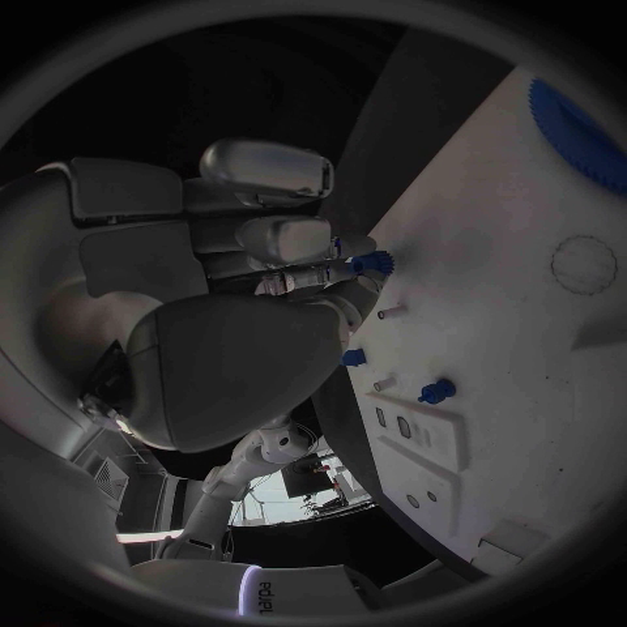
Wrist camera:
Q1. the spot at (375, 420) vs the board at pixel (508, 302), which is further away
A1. The spot at (375, 420).

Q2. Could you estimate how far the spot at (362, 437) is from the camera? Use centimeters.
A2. 25.9 centimeters.

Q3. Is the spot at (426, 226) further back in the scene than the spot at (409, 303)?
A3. No.

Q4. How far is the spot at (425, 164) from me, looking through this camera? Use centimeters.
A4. 8.4 centimeters.

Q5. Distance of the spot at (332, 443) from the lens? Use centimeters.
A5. 47.3 centimeters.

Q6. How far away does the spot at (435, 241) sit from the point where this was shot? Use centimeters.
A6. 9.6 centimeters.

